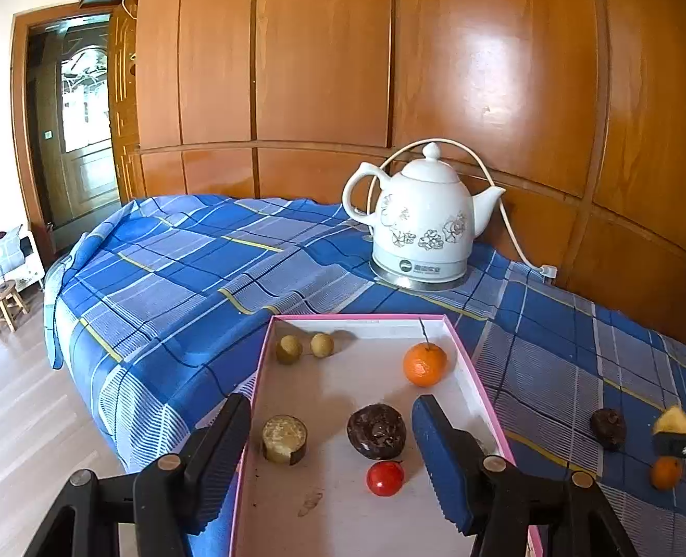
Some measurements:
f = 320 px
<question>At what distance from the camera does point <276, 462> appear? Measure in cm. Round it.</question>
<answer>20 cm</answer>
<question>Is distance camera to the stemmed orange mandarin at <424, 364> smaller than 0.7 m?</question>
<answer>yes</answer>
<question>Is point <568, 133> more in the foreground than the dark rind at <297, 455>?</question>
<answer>no</answer>
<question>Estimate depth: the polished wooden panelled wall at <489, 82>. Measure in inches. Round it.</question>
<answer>17 in</answer>
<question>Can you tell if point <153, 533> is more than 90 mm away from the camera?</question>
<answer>no</answer>
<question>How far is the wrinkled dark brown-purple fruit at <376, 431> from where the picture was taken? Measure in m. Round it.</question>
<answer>0.21 m</answer>
